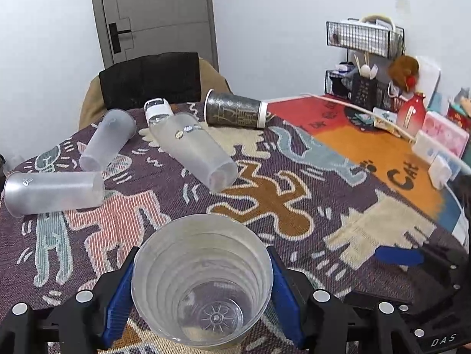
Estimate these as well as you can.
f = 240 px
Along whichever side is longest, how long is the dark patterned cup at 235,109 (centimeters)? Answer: 13.8 cm.
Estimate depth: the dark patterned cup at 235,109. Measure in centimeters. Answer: 48.8 cm.
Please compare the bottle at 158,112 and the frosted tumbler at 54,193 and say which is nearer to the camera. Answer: The frosted tumbler.
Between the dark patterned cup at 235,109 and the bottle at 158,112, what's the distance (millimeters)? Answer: 169 mm.
